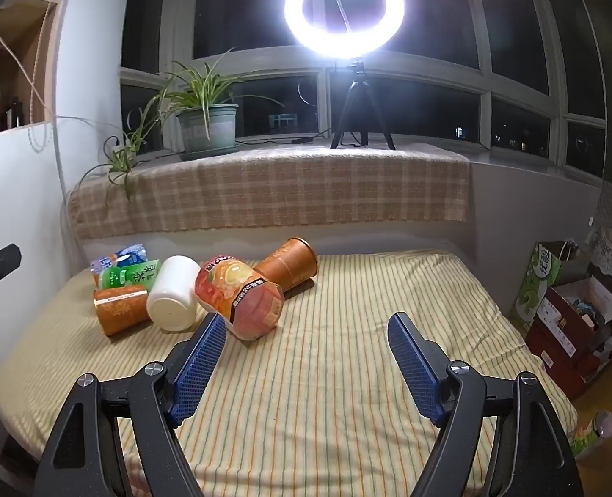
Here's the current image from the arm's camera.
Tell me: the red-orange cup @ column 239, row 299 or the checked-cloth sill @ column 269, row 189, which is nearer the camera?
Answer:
The red-orange cup
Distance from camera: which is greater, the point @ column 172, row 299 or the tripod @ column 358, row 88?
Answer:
The tripod
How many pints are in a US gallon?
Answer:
There are 8 pints in a US gallon.
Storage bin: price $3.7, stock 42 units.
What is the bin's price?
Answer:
The bin's price is $3.7.
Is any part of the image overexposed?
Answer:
Yes, the glowing ring light at the top is blown out to white.
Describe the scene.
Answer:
A group of containers and packets lies on the left of a cloth-covered surface, with two dark gripper arms reaching in from the bottom. Behind it, a plant and a lit lamp on a stand sit on a covered ledge by large windows. It is dark outside.
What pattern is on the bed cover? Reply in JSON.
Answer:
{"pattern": "stripes"}
